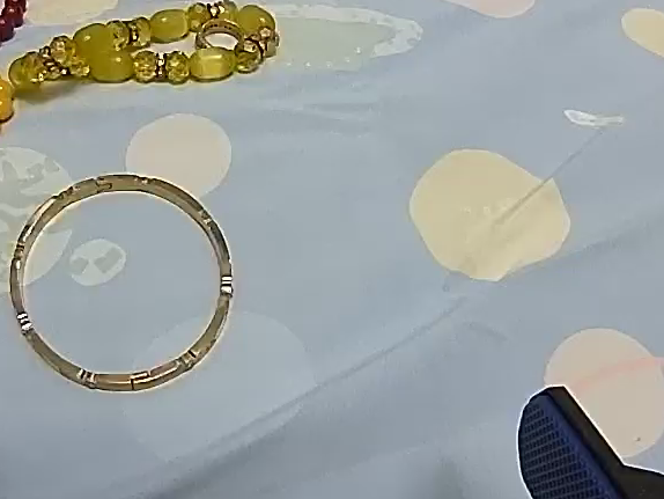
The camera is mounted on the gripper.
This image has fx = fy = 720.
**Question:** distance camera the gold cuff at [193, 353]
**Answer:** 16.0 centimetres

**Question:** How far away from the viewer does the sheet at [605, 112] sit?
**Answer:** 21.4 centimetres

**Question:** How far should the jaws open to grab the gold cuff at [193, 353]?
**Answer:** 5.5 centimetres

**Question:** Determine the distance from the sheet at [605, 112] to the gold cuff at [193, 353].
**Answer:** 15.6 centimetres

